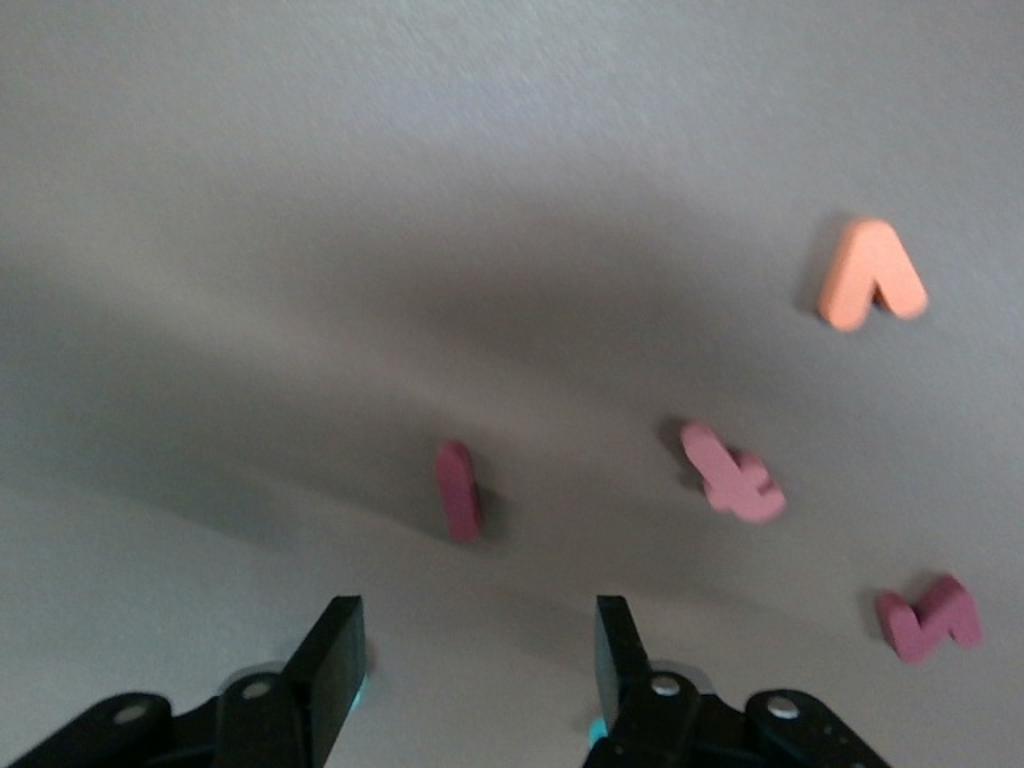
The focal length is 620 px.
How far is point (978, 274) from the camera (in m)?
0.15
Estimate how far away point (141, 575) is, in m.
0.19
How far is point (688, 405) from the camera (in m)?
0.17
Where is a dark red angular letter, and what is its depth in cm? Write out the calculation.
Pixel: (928, 618)
Edge pixels: (883, 631), (975, 604)
Size in pixels = √((975 - 883)² + (631 - 604)²) = 96 px
Actual size ≈ 2.8 cm
Depth = focal length × actual size / size in pixels = 620 × 2.8 / 96 = 18.1 cm
